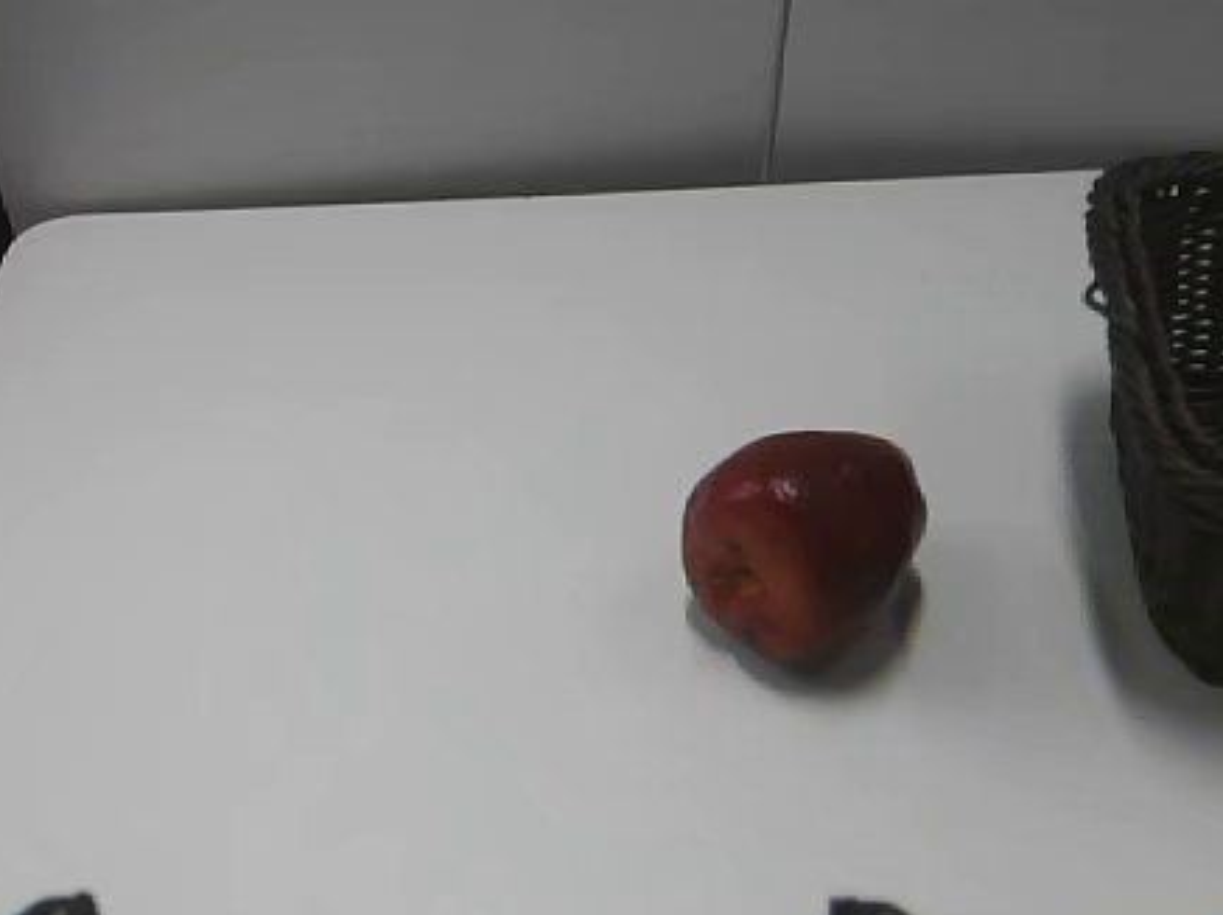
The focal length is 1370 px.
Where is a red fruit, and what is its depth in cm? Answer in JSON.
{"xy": [804, 530], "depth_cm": 42.1}
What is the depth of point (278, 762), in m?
0.454
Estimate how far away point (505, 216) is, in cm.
68.7
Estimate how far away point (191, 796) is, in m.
0.446
